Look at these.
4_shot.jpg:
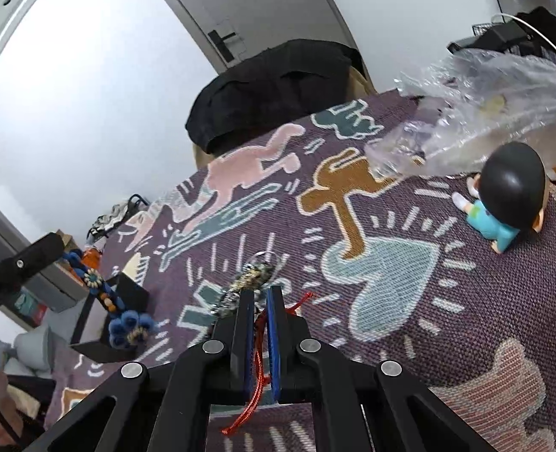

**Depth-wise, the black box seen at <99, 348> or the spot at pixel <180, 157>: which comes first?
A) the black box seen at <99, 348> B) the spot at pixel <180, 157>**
A)

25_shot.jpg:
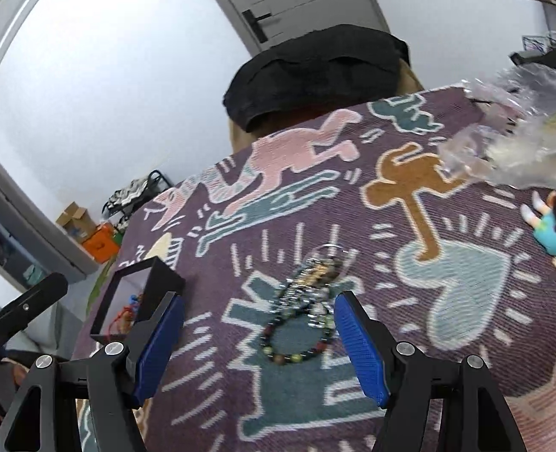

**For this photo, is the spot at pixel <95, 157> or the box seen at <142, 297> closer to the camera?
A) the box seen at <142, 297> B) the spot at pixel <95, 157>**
A)

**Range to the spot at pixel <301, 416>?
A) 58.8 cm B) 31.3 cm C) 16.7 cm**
C)

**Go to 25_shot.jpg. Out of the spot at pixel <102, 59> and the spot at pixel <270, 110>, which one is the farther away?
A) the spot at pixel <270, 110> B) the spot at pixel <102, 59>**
B)

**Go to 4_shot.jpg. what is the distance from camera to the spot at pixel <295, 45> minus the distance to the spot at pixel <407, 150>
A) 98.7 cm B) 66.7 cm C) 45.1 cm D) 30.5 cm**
D)

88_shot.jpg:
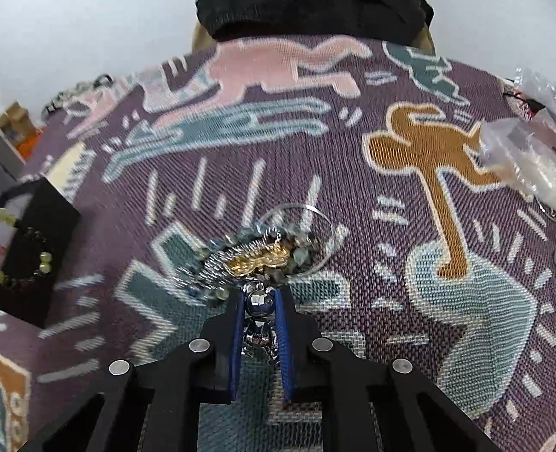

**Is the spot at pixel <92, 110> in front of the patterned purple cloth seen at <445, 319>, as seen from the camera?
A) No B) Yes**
A)

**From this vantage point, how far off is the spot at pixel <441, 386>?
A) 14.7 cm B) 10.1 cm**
B)

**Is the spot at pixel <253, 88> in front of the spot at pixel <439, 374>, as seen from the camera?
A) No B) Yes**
A)

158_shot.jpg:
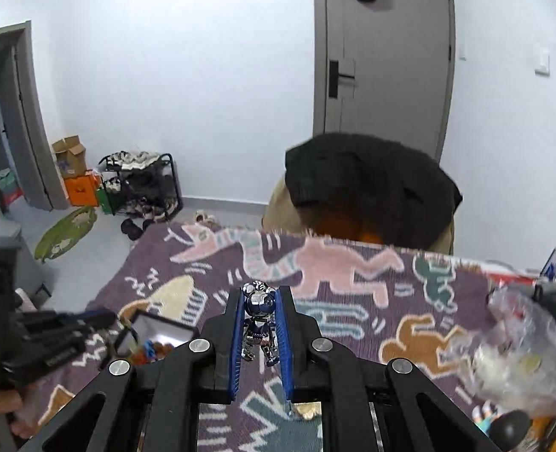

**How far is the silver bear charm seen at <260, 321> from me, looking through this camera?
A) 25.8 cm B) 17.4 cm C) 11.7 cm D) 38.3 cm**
C)

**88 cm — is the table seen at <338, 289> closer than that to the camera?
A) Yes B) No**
A)

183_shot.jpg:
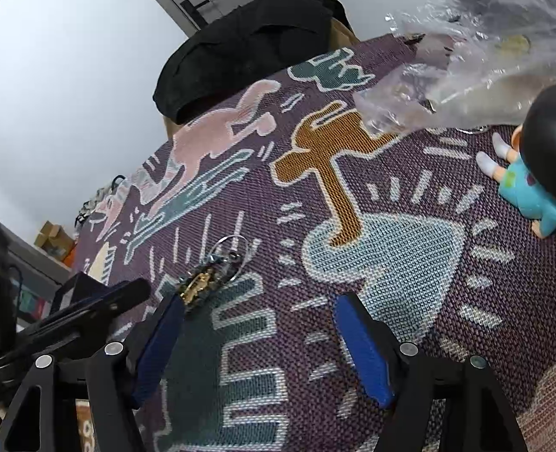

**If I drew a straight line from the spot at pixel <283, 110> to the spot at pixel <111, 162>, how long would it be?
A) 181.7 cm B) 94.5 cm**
A)

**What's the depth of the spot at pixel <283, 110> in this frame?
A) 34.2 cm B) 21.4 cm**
A)

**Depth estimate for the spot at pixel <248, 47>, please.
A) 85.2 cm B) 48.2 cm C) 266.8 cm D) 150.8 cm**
B)

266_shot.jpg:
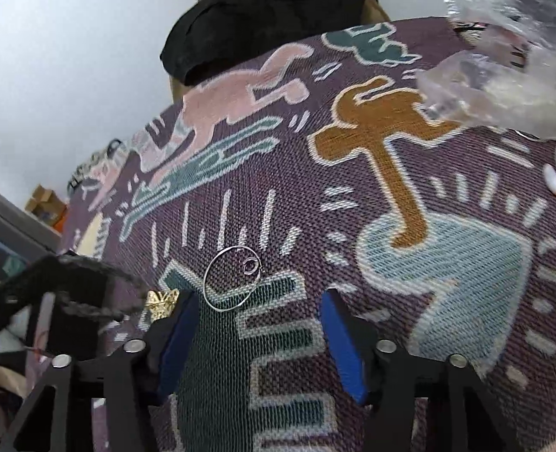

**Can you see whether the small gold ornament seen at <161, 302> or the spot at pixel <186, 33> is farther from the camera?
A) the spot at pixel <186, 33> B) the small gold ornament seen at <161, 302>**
A)

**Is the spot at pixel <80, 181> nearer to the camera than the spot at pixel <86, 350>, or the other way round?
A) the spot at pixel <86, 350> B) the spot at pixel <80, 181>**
A)

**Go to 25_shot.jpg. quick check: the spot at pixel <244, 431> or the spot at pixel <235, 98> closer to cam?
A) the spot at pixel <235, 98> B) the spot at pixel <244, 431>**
B)

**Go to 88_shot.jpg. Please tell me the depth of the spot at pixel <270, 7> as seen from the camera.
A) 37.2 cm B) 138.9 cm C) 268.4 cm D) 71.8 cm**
A)

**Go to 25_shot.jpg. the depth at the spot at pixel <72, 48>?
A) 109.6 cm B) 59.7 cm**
A)

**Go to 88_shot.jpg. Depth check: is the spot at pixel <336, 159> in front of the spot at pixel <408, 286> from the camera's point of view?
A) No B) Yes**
A)

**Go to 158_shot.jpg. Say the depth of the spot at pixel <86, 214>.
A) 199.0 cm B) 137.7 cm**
A)

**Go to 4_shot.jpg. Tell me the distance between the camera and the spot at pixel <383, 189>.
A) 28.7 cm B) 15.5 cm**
A)

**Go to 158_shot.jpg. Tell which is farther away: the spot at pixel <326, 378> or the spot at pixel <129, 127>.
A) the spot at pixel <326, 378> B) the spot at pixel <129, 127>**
B)

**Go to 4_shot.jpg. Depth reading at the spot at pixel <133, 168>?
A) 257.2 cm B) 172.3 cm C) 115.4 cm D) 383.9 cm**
B)

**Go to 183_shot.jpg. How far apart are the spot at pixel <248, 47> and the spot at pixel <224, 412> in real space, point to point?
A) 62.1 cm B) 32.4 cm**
A)

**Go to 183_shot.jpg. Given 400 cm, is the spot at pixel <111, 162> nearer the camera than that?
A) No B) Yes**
B)

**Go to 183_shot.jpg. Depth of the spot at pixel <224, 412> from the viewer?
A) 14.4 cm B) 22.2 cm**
A)

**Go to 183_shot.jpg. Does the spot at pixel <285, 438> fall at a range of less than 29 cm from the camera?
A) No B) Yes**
B)

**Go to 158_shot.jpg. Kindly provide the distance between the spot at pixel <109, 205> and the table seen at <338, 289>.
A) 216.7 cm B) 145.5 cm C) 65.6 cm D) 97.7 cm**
A)

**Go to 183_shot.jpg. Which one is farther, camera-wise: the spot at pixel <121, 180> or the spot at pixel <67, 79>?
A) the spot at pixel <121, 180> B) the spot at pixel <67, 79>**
A)

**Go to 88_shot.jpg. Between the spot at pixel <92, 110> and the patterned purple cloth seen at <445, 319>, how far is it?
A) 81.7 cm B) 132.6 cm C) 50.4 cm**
C)

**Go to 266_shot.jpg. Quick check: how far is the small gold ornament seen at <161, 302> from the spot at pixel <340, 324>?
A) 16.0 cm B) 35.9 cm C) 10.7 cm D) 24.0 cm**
A)

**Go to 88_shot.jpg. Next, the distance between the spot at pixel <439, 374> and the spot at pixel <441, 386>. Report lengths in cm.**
0.8 cm

